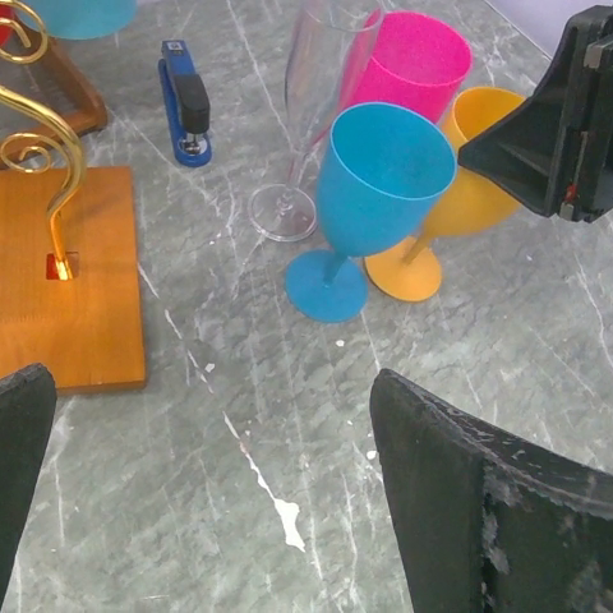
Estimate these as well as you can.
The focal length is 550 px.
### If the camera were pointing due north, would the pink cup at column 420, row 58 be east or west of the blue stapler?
east

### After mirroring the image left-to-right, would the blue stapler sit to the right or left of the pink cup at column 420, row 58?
right

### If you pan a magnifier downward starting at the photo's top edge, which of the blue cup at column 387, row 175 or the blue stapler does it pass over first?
the blue stapler

